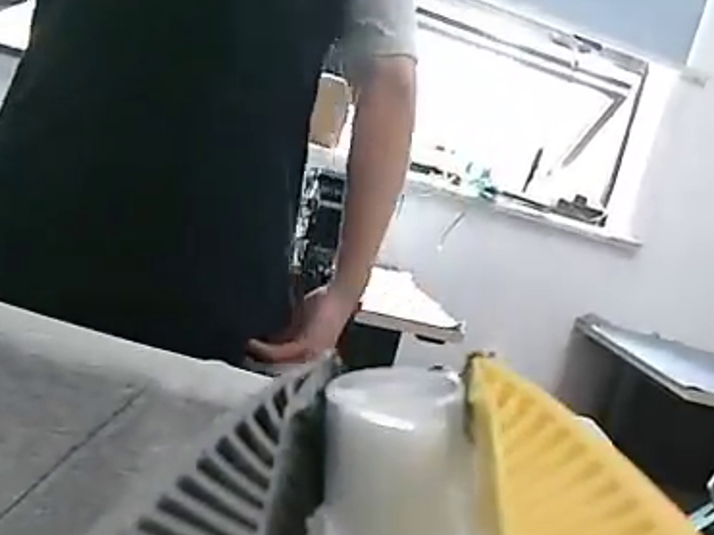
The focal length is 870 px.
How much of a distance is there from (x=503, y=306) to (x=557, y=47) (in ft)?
2.66

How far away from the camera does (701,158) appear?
267.2 centimetres

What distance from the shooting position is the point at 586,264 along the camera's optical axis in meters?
2.68

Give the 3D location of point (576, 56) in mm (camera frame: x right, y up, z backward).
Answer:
(665, 639, -2557)

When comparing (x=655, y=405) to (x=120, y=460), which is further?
(x=655, y=405)

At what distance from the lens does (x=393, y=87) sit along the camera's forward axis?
850mm

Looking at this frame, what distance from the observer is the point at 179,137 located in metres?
0.77

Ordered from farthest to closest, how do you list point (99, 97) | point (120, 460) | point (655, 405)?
point (655, 405) → point (99, 97) → point (120, 460)

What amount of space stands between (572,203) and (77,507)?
233.7cm

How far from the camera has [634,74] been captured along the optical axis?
102.26 inches

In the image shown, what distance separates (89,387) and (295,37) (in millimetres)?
426

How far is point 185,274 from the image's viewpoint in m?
0.79

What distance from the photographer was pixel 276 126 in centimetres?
80.8

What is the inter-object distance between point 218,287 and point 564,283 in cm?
203.2

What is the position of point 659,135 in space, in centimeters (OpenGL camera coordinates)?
(94.5, 41.0, -263.4)

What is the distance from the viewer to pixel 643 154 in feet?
8.70

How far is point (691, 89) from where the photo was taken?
8.591 ft

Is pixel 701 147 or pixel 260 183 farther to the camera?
pixel 701 147

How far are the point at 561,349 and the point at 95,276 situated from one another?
7.024 ft

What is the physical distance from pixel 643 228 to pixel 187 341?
7.106ft

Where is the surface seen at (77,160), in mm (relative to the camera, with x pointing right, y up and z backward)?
(-239, 93, -765)

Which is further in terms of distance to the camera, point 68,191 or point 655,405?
point 655,405

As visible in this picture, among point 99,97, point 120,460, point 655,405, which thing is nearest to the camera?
point 120,460
